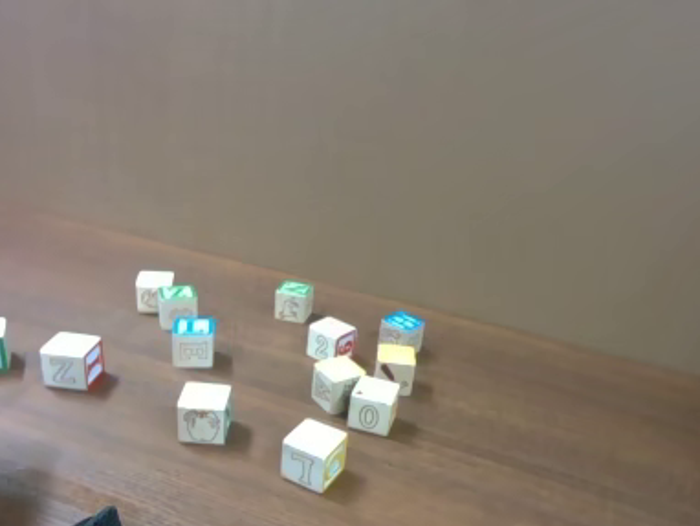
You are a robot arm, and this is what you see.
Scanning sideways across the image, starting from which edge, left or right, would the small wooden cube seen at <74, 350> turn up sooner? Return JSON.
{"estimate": "left"}
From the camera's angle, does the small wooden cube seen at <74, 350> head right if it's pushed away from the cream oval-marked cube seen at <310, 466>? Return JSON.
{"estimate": "no"}
